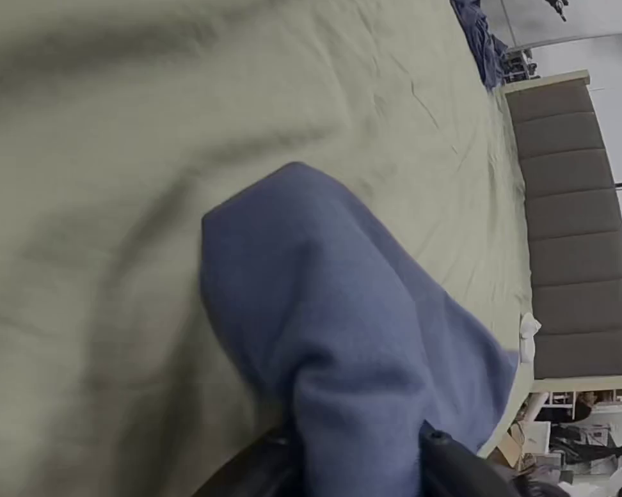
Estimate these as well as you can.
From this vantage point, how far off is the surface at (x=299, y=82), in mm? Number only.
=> 140
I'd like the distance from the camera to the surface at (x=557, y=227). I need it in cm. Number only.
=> 101.8
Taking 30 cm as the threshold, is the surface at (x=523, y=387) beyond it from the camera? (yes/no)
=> yes
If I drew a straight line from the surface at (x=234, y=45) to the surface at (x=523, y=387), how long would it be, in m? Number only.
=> 0.896
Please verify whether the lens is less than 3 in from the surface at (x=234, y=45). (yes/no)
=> no
